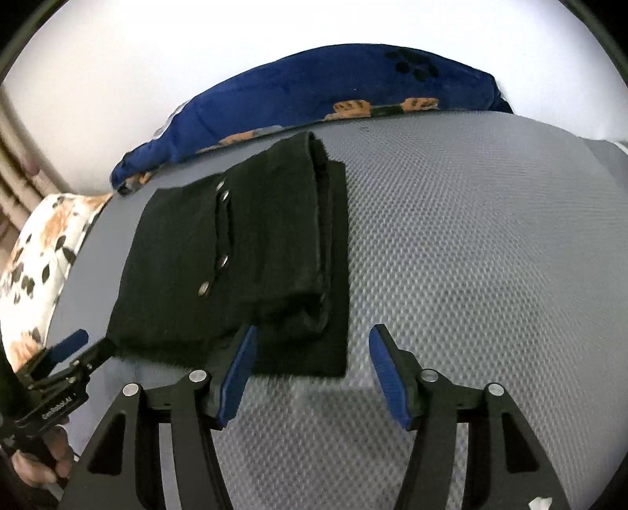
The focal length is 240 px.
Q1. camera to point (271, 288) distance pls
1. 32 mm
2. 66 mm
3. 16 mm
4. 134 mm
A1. 4.

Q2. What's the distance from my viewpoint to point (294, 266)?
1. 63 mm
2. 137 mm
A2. 2.

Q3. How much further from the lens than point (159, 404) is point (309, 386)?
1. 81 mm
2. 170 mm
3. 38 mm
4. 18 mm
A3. 1.

